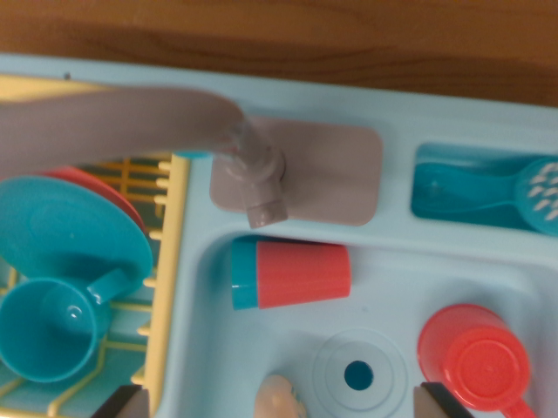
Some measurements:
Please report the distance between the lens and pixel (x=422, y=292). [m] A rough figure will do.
0.33 meters
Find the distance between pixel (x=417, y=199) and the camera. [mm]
307 millimeters
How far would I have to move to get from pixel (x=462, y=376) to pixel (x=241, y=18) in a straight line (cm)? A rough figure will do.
28 centimeters
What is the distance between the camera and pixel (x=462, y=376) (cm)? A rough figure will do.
29 centimeters
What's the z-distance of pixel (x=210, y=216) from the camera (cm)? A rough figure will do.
28 centimeters
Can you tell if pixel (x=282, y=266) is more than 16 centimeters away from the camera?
yes
